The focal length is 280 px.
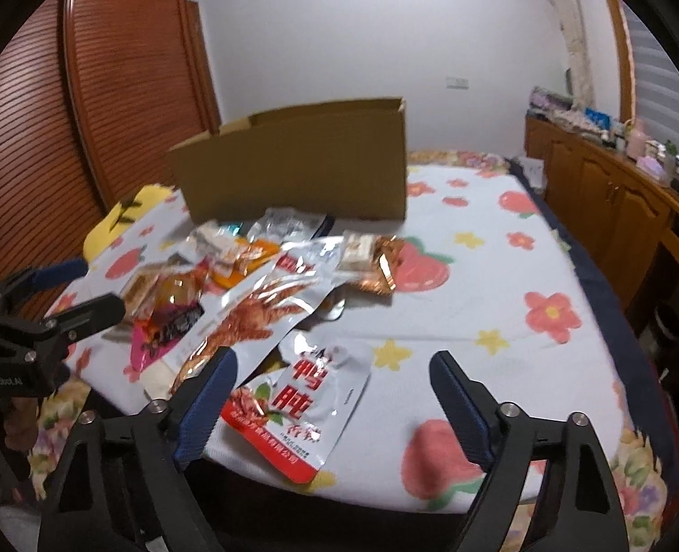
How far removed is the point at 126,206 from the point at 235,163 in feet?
2.173

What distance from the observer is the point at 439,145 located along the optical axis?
1.896 metres

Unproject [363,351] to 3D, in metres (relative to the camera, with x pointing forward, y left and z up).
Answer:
(0.161, -0.014, -0.045)

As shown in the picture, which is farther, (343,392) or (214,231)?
(214,231)

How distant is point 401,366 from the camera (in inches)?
6.39

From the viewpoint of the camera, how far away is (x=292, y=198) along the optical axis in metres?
0.308

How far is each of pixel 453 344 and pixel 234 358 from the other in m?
0.135

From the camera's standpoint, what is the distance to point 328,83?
171.5 centimetres

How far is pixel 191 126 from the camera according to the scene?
1.024 meters

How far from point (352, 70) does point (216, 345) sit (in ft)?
7.024

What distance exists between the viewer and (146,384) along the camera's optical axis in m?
0.148

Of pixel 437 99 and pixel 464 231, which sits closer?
pixel 464 231

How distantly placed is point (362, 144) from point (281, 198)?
11.7 centimetres

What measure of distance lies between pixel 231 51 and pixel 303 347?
2482 millimetres

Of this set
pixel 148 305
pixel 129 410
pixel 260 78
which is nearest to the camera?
pixel 129 410

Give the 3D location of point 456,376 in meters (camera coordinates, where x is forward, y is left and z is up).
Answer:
(0.089, -0.042, -0.036)

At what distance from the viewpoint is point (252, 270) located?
0.240 metres

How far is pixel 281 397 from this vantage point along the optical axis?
13.8cm

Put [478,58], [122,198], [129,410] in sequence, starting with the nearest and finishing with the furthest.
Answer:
[129,410] → [122,198] → [478,58]

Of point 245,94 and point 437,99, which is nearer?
point 437,99

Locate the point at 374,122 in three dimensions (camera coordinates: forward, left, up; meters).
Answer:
(0.231, -0.033, 0.144)

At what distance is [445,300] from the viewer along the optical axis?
200mm

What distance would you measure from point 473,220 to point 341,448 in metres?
0.268
